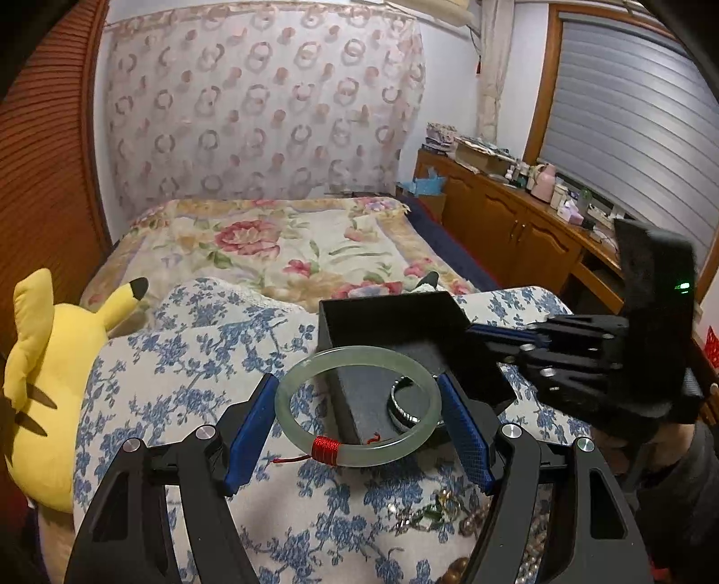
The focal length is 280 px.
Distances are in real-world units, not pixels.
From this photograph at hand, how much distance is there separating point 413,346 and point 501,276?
1.45 meters

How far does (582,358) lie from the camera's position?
0.387 ft

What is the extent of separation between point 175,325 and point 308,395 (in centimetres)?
45.3

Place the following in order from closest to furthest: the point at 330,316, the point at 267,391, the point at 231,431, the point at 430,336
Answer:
the point at 231,431 < the point at 267,391 < the point at 330,316 < the point at 430,336

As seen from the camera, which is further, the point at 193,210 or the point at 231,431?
the point at 193,210

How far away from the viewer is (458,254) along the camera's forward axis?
107.1 centimetres

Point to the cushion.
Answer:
(58, 404)

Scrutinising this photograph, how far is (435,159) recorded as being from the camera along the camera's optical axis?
1.84m

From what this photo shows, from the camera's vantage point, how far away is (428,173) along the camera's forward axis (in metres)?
1.91

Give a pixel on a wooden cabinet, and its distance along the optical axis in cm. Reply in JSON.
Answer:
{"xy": [513, 224], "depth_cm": 133.3}

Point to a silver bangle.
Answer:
[400, 404]

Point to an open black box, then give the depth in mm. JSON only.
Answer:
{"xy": [382, 315], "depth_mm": 253}

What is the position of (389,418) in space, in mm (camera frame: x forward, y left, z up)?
(214, -25, -93)

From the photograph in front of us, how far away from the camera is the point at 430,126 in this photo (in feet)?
6.09

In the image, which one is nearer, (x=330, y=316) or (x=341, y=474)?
(x=341, y=474)

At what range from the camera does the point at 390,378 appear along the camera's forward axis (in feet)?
0.81

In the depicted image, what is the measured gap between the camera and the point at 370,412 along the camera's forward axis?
0.22 meters

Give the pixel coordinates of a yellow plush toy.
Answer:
[45, 382]

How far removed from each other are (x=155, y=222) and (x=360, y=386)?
1.15m

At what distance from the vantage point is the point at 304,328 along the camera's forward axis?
0.915 ft

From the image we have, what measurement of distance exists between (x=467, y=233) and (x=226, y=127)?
1.76m

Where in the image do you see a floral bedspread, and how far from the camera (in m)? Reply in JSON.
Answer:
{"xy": [270, 243], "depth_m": 0.945}

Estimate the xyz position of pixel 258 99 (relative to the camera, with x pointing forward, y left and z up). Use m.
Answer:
(1.351, 0.661, 1.357)
